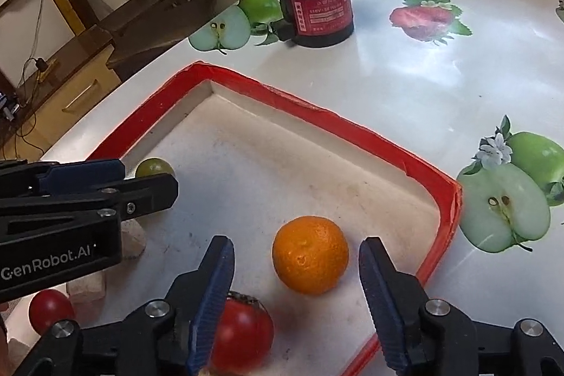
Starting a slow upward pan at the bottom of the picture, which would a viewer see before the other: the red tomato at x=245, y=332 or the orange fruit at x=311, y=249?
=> the red tomato
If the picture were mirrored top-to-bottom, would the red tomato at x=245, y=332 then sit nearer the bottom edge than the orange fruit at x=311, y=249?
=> no
